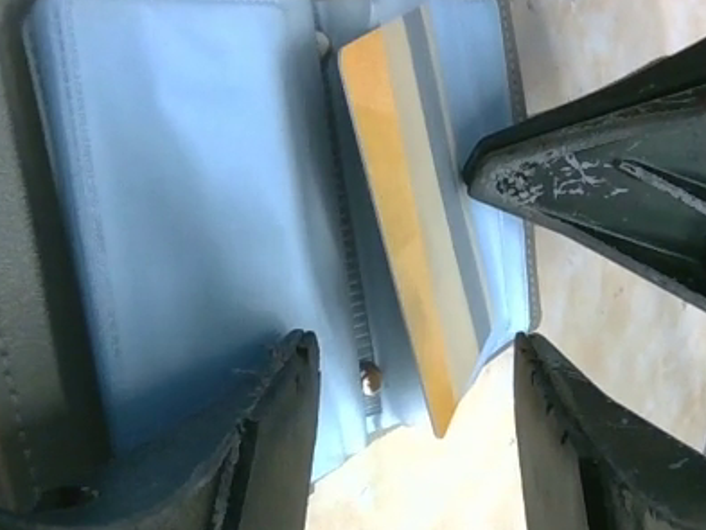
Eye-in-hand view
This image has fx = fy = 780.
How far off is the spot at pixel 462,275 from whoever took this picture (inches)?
7.3 in
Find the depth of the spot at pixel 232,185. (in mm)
139 mm
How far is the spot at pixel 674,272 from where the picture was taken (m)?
0.194 m
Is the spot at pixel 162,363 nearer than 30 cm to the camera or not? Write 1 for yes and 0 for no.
1
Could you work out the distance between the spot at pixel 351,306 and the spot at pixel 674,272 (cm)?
8.9 cm
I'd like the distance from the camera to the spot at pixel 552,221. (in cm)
19.2 cm
